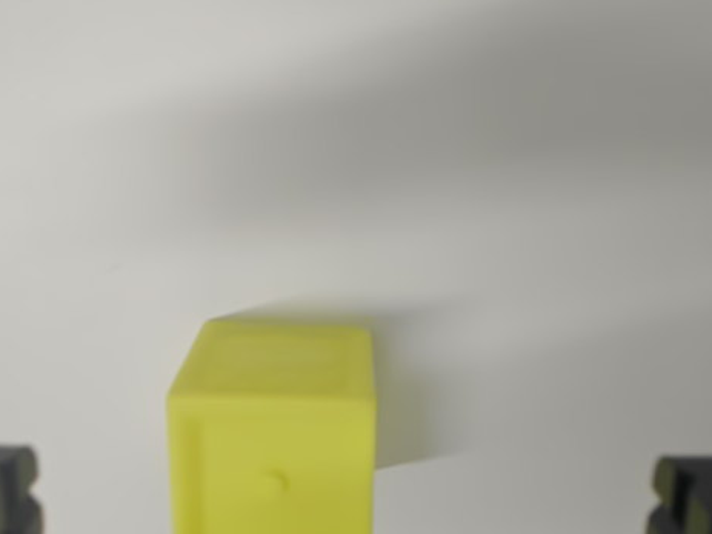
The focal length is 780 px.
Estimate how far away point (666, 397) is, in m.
0.251
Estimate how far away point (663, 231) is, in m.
0.237
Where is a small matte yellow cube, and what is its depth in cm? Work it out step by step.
Pixel: (272, 405)
Edge pixels: (170, 447), (374, 452)
Size in the image = sqrt((374 - 170)^2 + (452 - 447)^2) = 204 px
Actual size ≈ 5.2 cm
Distance = focal length * actual size / size in the image = 780 * 5.2 / 204 = 19.9 cm
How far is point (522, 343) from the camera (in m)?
0.247
